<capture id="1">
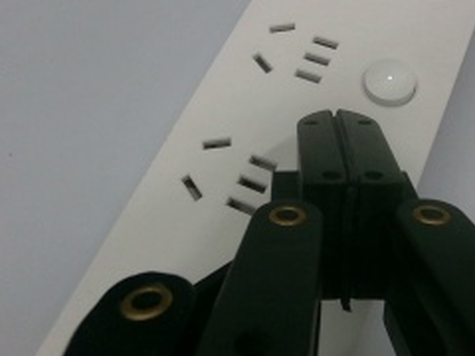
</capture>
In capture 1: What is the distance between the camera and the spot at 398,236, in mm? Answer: 71
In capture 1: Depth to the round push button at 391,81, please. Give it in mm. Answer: 117
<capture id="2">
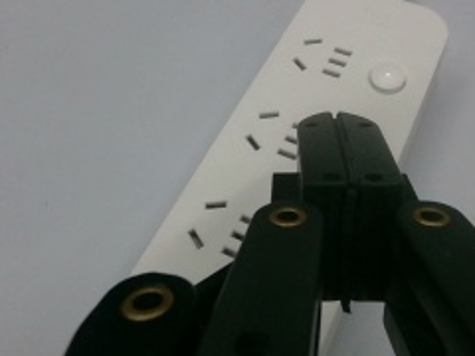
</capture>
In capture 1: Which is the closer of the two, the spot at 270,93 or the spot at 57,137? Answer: spot at 270,93
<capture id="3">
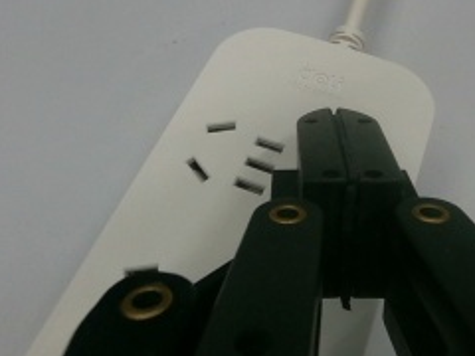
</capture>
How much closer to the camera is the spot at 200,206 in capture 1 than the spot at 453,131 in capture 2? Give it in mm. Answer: 69
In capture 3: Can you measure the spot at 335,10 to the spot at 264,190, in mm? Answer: 105
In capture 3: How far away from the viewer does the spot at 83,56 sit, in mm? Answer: 183
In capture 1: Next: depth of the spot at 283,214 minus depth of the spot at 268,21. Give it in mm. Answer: -61
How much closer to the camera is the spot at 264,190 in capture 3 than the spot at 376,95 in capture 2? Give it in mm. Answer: 57
